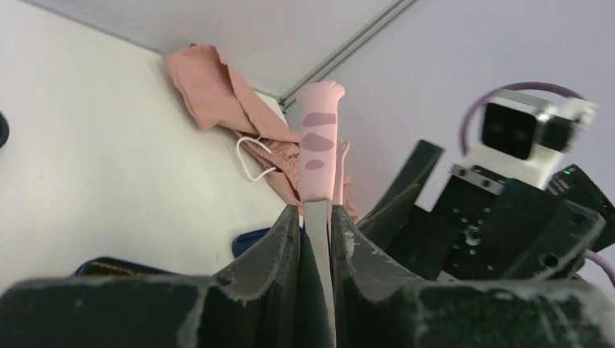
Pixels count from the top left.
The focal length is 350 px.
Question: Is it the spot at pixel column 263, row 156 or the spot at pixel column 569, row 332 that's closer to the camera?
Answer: spot at pixel column 569, row 332

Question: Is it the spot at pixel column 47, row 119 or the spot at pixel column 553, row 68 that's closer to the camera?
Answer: spot at pixel column 47, row 119

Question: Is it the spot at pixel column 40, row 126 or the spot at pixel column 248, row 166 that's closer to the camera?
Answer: spot at pixel column 40, row 126

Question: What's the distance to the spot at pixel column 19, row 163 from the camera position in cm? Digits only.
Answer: 36

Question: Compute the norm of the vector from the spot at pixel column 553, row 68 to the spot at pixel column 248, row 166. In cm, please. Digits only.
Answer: 62

